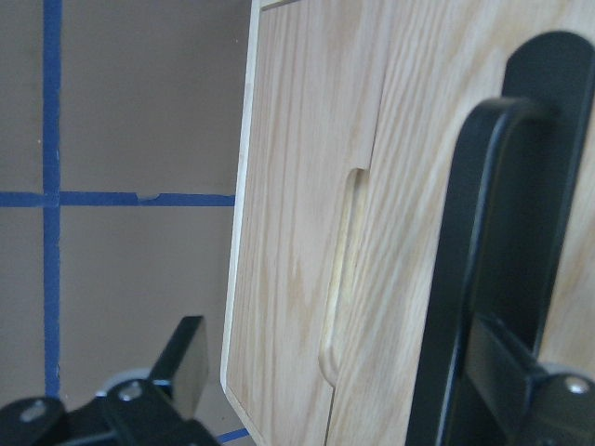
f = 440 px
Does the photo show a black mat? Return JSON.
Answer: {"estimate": false}
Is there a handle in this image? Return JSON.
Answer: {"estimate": true}
